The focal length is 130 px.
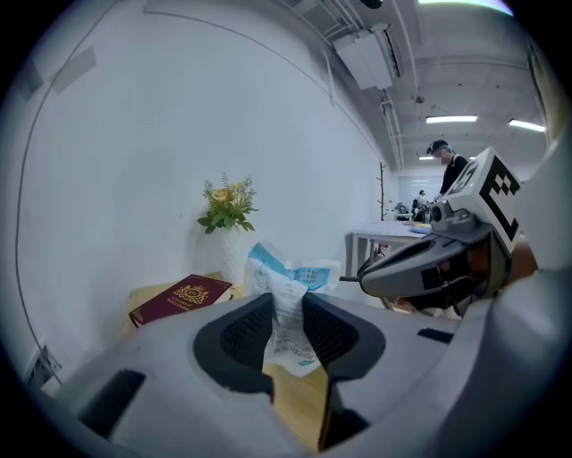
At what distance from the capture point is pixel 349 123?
1.293 metres

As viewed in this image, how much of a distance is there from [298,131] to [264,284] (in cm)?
89.4

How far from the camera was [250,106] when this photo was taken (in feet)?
1.648

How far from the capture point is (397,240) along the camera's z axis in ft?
3.066

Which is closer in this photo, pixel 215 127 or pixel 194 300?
pixel 194 300

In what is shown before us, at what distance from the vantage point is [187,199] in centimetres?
38.7

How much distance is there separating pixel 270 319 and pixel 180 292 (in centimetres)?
30.8

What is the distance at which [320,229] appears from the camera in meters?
0.922

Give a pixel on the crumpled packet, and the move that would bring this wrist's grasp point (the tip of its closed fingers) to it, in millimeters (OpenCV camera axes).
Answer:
(283,272), offset (-9, -14, 8)

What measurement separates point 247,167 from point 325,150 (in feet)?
2.340

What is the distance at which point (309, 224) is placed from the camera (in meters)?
0.840

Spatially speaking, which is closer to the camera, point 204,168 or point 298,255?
point 204,168

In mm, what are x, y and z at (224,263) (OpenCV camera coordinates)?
(-173, 100, 362)

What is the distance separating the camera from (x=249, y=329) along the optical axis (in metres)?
0.075

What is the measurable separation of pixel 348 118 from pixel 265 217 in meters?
1.660

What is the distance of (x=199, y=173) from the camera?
1.332 ft

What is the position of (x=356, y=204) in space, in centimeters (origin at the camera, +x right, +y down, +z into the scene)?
(78.6, -26.9, 137.6)

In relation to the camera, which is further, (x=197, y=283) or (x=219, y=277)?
(x=219, y=277)
